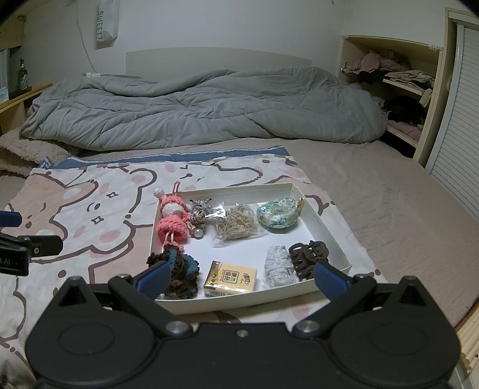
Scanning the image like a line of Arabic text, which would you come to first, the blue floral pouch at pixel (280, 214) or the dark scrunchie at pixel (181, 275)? The blue floral pouch
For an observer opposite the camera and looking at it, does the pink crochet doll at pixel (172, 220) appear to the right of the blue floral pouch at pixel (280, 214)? Yes
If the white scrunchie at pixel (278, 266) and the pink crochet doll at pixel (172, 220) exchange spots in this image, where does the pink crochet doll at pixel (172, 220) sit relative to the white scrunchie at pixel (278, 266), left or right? Right
